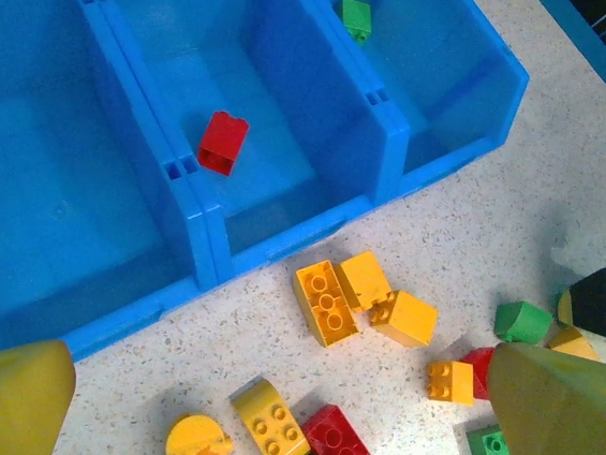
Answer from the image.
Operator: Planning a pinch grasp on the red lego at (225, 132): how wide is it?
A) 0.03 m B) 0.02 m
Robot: A
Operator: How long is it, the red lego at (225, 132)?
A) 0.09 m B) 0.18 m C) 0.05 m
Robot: C
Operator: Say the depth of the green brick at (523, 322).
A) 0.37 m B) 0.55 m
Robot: A
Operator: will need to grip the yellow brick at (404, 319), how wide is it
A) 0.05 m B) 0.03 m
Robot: A
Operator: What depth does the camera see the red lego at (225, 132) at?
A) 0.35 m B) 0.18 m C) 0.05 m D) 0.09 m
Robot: A
